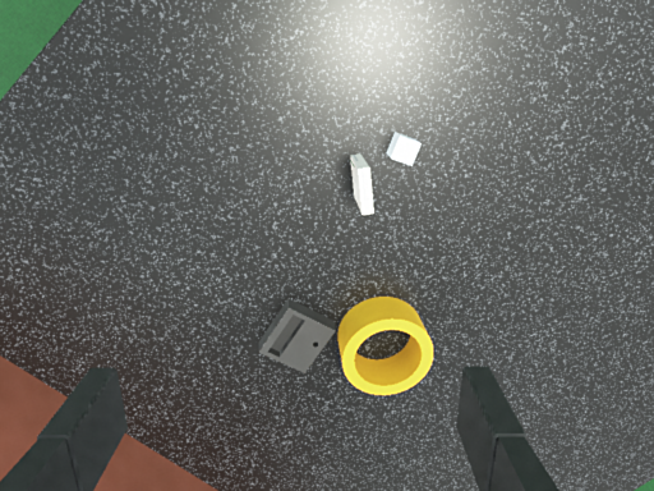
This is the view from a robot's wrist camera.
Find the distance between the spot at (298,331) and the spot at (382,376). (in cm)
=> 11.4
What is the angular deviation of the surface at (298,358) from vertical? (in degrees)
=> 90
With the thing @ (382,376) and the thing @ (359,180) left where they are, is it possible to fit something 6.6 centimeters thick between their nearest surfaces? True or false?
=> true
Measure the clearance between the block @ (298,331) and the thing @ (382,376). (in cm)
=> 0.8
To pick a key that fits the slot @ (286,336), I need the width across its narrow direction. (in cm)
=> 1.6
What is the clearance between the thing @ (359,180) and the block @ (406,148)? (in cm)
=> 2.6
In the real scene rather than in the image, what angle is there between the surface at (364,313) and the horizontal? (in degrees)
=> 90
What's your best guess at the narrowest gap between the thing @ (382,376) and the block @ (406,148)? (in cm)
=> 16.0
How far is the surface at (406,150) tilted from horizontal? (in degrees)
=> 0
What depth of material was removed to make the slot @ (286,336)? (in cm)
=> 1.1
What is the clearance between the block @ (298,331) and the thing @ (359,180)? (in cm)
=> 13.8
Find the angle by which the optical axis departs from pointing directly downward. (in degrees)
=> 24
